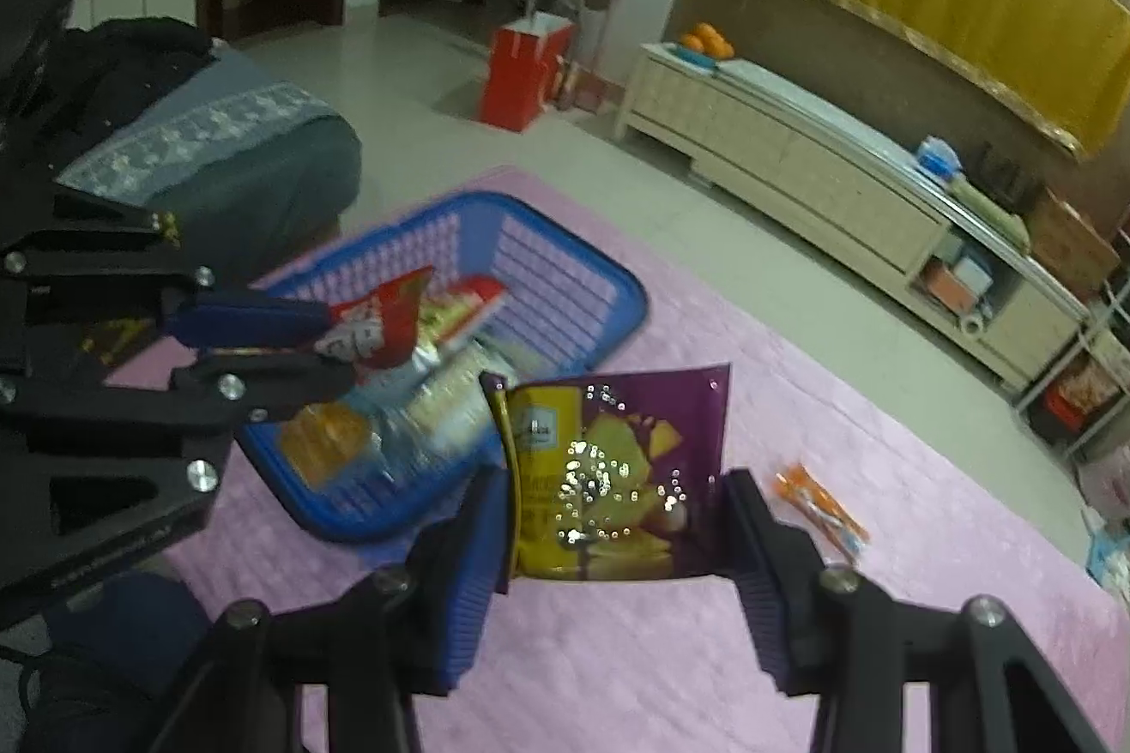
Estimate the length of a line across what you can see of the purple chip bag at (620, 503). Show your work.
Actual size ≈ 4.9 cm
Edge pixels: (610, 374), (626, 580)
Size in pixels = √((626 - 610)² + (580 - 374)²) = 207 px
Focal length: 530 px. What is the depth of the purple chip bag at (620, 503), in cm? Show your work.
Distance = focal length × actual size / size in pixels = 530 × 4.9 / 207 = 12.5 cm
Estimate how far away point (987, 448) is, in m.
1.24
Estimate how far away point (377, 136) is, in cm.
145.6
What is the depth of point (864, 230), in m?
1.48
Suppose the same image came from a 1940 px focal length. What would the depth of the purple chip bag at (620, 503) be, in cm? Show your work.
Distance = focal length × actual size / size in pixels = 1940 × 4.9 / 207 = 45.9 cm
